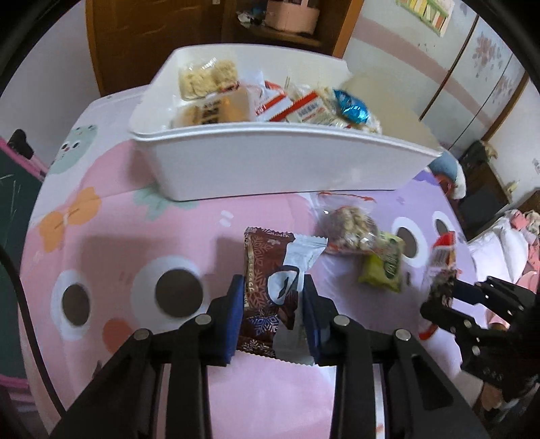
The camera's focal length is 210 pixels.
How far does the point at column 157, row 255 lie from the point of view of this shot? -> The camera is 5.9 in from the point at column 157, row 255.
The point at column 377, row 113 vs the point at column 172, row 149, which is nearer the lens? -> Closer: the point at column 172, row 149
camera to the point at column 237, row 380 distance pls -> Somewhere near 4.6 in.
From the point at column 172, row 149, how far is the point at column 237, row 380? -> About 6.5 in apart.
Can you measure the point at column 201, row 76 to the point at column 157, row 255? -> Close to 10.1 in.
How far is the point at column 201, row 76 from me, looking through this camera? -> The camera is 9.1 in from the point at column 201, row 76.
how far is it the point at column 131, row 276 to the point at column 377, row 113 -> roughly 14.7 in
